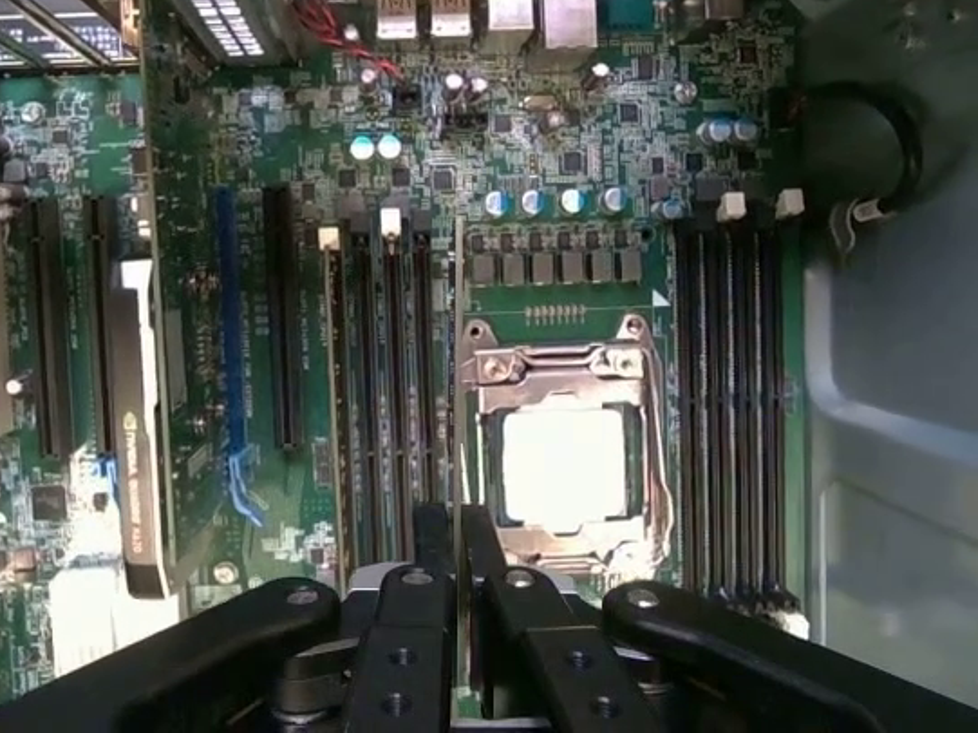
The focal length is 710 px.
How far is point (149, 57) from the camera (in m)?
0.179
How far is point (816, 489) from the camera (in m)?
0.256
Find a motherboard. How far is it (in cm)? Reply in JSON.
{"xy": [248, 315], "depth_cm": 25.1}
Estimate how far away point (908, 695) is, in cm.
7.7
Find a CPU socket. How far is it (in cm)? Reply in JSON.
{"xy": [570, 478], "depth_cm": 24.9}
